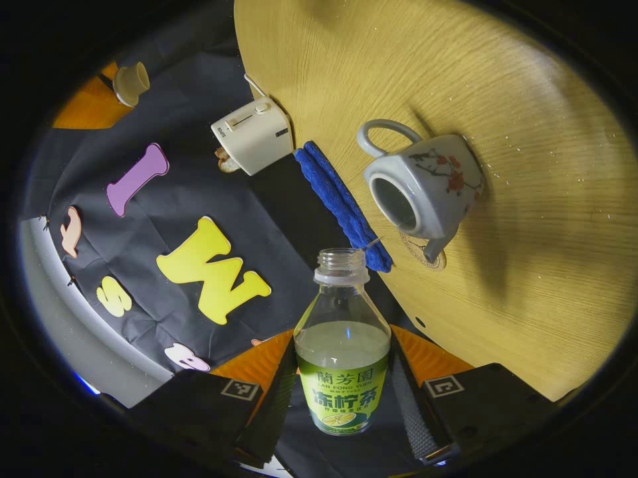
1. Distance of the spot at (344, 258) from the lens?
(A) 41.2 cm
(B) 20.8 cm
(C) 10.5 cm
(C) 10.5 cm
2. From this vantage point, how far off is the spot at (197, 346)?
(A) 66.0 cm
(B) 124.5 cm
(A) 66.0 cm
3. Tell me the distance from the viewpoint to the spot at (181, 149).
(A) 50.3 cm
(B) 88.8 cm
(A) 50.3 cm
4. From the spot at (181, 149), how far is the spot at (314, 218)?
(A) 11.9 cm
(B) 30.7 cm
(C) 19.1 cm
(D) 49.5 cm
(D) 49.5 cm
